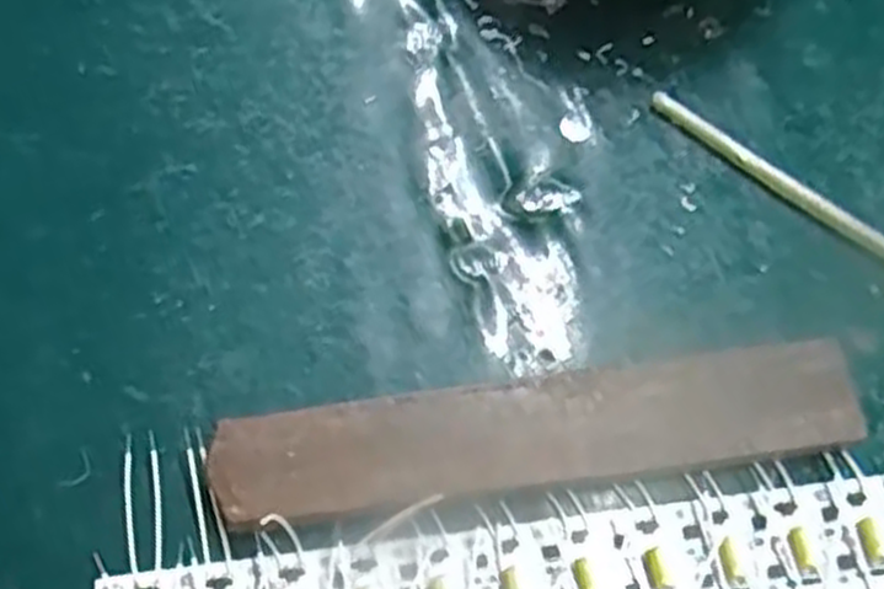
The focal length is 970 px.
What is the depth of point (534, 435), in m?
0.295
